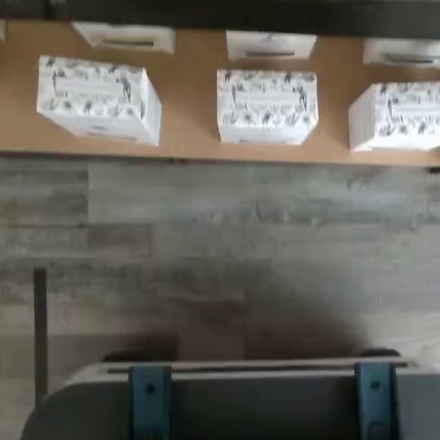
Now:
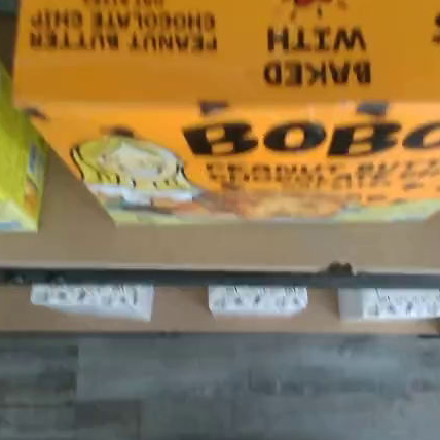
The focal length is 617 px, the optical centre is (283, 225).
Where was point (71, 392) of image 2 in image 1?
[82, 214]
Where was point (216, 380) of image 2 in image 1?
[225, 209]
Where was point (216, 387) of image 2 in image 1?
[225, 215]
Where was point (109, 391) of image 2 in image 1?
[120, 215]
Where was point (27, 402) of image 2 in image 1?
[40, 223]
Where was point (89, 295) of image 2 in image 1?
[96, 106]
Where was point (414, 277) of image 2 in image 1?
[439, 8]
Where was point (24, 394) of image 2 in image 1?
[36, 215]
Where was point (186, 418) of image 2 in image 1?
[196, 243]
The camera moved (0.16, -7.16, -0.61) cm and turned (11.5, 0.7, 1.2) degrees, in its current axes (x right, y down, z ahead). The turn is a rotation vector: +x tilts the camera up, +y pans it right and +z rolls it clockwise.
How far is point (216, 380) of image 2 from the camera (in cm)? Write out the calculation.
In image 1: (225, 209)
Lens distortion: small
Corrected for the turn = (225, 209) rotated by (-11.5, -0.7, -1.2) degrees = (217, 335)
Parallax in y = 335 - 380 = -45 px
Pixels from centre = 335 - 225 = 110 px
Depth = (focal length * move down - pixels from centre * move ahead) / parallax = (617 * (-7.16) - 110 * (-0.61)) / (-45) = (-4417.72 - (-67.1)) / (-45) = -4350.62 / (-45) = 96.7 cm
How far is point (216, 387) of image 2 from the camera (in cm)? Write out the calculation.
In image 1: (225, 215)
Lens distortion: small
Corrected for the turn = (225, 215) rotated by (-11.5, -0.7, -1.2) degrees = (217, 342)
Parallax in y = 342 - 387 = -45 px
Pixels from centre = 342 - 225 = 117 px
Depth = (focal length * move down - pixels from centre * move ahead) / parallax = (617 * (-7.16) - 117 * (-0.61)) / (-45) = (-4417.72 - (-71.37)) / (-45) = -4346.35 / (-45) = 96.6 cm
